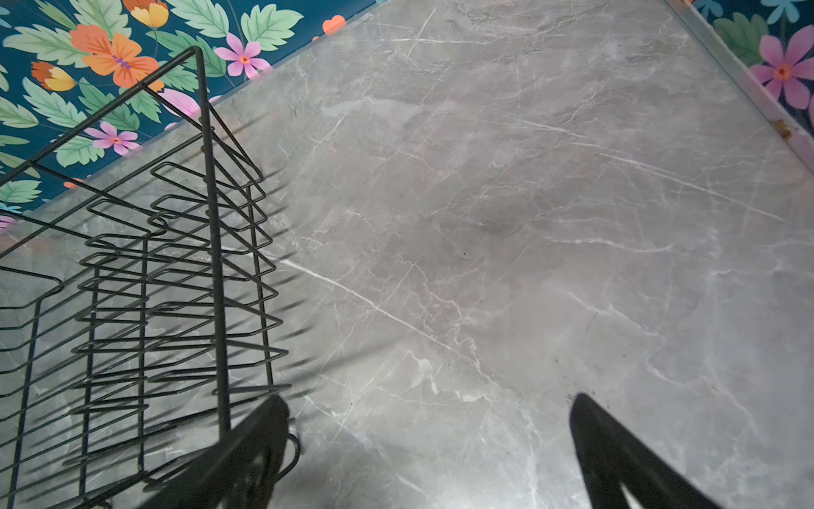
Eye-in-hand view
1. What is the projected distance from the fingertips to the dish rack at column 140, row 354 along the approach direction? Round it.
16 centimetres
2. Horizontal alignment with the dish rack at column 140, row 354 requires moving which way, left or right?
left
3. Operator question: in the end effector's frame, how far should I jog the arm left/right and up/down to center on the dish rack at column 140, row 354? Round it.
left 31 centimetres, down 15 centimetres
